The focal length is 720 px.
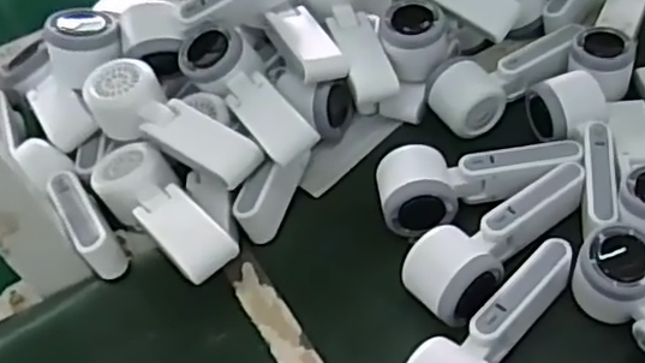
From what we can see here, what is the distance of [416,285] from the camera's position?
0.513 m

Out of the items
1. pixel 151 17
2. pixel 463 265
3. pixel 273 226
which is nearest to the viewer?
pixel 463 265

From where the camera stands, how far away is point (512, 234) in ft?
1.739

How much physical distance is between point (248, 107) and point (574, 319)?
0.314 m

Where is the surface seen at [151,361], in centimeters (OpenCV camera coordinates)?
(-11.9, 13.1, 56.3)

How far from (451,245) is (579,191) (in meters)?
0.127

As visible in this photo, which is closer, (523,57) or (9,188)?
(9,188)

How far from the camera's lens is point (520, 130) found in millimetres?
637

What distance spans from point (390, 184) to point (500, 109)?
0.433ft

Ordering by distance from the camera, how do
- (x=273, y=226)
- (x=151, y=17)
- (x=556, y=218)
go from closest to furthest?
(x=556, y=218)
(x=273, y=226)
(x=151, y=17)

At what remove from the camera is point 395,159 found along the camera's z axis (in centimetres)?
58.9

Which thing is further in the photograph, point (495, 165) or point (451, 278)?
point (495, 165)

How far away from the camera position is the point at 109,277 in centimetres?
60.2

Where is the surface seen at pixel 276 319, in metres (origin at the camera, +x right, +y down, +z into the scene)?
(-0.031, 0.103, 0.562)

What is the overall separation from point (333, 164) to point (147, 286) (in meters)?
0.183

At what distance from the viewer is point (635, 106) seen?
59.9 centimetres

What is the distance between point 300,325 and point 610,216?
0.809ft

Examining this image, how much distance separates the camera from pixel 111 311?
59.6 centimetres

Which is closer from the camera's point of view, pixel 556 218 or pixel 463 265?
pixel 463 265

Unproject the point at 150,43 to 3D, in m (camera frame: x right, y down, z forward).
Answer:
(-0.144, -0.120, 0.676)

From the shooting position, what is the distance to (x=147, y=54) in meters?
0.680

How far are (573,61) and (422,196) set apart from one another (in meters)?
0.202

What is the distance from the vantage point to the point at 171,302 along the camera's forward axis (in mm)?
594
